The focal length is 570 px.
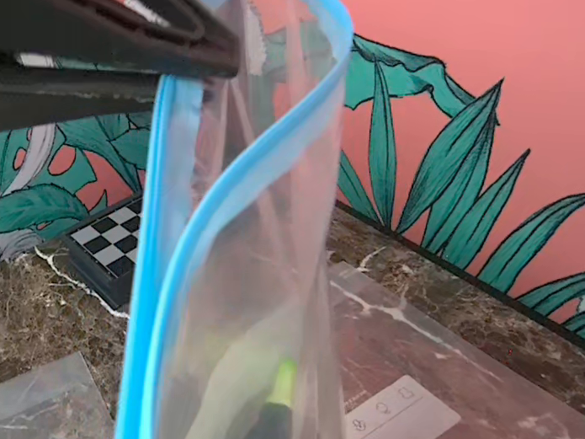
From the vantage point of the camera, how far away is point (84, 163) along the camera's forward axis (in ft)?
2.48

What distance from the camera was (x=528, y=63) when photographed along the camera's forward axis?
57.4 cm

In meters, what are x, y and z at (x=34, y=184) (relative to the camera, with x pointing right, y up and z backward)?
(-0.348, 0.043, -0.714)

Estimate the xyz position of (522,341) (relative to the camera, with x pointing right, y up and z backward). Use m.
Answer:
(0.186, -0.098, -0.598)

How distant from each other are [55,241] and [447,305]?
0.45m

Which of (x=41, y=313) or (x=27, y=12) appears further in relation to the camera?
(x=41, y=313)

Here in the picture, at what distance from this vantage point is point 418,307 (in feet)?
2.06

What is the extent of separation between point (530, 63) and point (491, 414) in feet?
0.90

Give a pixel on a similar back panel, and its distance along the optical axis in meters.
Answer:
(401, 425), 0.520 meters

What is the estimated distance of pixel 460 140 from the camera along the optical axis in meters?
0.65

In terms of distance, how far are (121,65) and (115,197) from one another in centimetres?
71.4

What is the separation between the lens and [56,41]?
4.74 inches

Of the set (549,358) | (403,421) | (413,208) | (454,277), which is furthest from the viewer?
(413,208)

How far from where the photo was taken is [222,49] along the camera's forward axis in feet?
0.51

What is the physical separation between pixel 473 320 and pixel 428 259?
11.9 centimetres

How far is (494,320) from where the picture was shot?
619 millimetres

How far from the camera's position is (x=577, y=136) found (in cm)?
57.1

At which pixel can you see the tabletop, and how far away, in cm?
[1, 301], 61.1 cm

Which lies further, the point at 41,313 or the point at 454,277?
the point at 454,277
